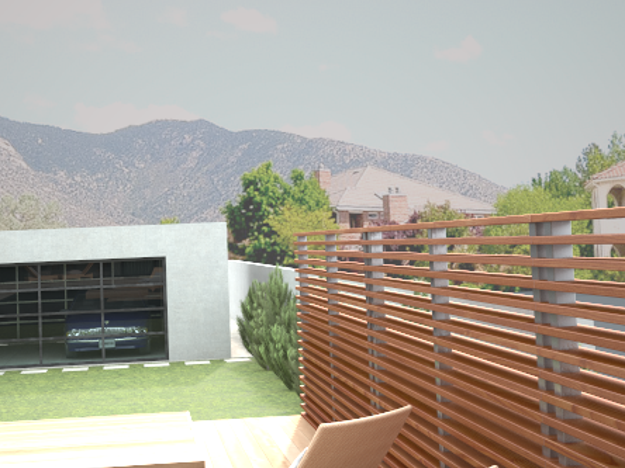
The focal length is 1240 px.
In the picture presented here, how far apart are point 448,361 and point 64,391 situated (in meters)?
15.4

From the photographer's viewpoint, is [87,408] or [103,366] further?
[103,366]

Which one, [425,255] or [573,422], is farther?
[425,255]

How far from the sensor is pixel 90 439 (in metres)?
9.54

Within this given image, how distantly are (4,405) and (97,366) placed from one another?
6193mm

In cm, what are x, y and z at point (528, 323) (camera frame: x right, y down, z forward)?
(85, 35, 499)

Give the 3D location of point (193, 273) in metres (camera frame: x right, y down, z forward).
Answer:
(-2.44, 0.80, 25.65)

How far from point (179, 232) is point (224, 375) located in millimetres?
4377

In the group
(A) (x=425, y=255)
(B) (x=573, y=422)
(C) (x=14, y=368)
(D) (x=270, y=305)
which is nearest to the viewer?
(B) (x=573, y=422)

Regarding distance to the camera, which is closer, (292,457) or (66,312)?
(292,457)

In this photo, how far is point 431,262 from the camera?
6.70 meters

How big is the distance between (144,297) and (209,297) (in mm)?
1326

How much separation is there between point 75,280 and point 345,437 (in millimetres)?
20099

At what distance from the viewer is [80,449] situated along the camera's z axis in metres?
9.10

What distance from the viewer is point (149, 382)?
21.6 metres

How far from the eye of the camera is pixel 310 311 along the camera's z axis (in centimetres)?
1115

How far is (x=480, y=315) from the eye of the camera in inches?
223

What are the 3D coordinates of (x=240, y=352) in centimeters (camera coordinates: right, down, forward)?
(-156, 251, 2695)

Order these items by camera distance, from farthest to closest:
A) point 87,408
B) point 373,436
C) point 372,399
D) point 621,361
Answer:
point 87,408 → point 372,399 → point 373,436 → point 621,361

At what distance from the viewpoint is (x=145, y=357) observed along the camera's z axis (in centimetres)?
2565

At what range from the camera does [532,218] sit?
486 cm

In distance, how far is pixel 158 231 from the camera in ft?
83.9

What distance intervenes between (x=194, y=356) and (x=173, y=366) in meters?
1.10
